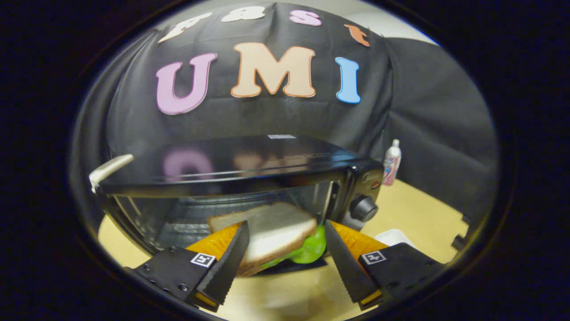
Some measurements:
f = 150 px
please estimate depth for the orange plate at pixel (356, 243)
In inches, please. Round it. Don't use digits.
Three inches
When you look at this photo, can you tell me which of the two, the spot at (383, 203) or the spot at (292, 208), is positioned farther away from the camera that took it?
The spot at (383, 203)
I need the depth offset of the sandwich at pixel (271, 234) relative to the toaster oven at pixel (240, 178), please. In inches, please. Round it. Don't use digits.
Two inches
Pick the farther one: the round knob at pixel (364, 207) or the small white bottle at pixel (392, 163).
The small white bottle
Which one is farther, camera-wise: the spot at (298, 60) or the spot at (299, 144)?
The spot at (298, 60)
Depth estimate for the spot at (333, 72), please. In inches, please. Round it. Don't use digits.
Twenty-one inches
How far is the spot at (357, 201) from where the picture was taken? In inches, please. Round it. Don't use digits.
Five inches
